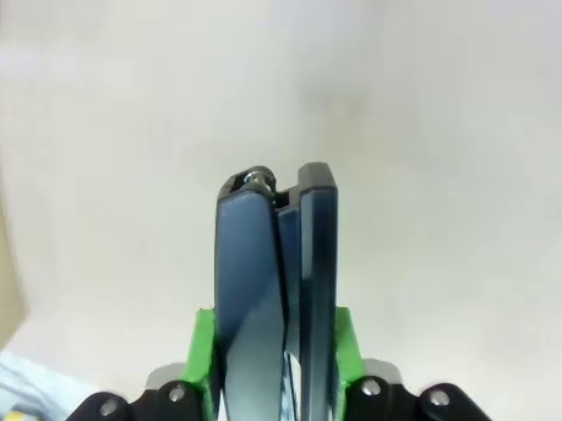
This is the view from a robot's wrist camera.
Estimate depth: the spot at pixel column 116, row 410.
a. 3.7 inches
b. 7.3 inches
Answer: a
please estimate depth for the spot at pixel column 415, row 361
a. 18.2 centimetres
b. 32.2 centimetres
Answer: b
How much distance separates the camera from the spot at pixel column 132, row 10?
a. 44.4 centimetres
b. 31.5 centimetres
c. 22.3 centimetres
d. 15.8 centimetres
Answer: c
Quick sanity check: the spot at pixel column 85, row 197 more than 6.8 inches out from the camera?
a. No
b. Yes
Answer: b
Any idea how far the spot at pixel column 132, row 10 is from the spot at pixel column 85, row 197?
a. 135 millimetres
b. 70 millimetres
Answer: a
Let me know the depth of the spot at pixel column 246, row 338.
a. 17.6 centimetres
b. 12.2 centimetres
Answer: b
